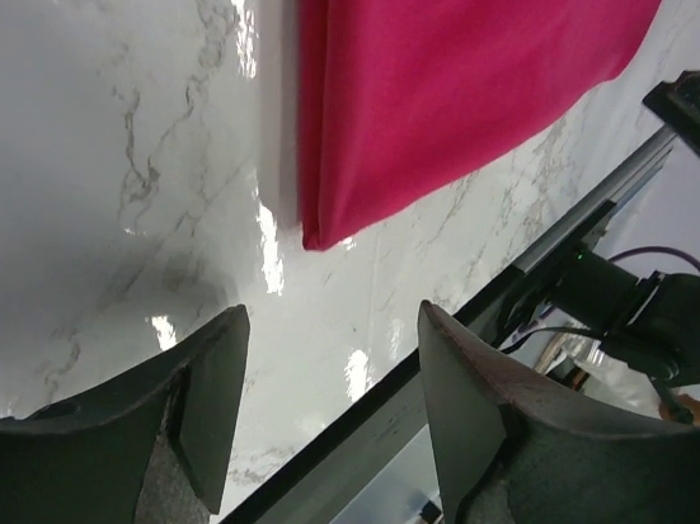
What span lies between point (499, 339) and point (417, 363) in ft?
0.437

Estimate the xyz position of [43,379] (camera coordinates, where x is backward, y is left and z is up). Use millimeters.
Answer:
(-116, 73, -28)

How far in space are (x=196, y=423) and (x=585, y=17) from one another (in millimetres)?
206

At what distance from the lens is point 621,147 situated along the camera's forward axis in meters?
0.437

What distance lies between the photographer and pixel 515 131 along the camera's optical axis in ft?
0.637

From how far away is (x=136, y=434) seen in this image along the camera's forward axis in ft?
0.224

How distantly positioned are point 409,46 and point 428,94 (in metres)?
0.020

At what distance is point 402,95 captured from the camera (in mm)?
139

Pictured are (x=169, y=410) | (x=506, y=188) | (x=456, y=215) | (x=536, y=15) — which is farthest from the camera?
(x=506, y=188)

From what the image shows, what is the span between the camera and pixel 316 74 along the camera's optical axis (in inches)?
4.82

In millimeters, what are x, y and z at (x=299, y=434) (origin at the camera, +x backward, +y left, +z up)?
(-253, 26, -88)

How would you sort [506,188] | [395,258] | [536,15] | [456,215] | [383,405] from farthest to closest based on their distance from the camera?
[383,405] > [506,188] > [456,215] > [395,258] > [536,15]

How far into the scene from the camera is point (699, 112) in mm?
239

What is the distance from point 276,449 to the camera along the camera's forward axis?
0.244 meters

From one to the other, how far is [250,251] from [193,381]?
5.9 centimetres

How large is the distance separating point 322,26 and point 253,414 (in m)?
0.153

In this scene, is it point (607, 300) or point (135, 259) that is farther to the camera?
point (607, 300)

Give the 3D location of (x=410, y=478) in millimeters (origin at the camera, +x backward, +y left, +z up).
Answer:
(-559, -67, -242)

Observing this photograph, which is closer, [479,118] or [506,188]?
[479,118]

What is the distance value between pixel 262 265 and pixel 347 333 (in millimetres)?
85

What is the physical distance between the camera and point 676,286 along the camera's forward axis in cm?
41.4

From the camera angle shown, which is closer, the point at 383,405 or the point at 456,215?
the point at 456,215

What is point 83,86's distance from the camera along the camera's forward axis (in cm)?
8.7
